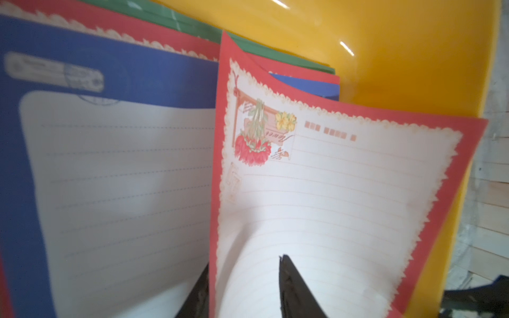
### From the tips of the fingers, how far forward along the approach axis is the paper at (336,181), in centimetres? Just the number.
4.5

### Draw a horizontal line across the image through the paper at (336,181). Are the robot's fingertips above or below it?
below

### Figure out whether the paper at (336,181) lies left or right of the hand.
right

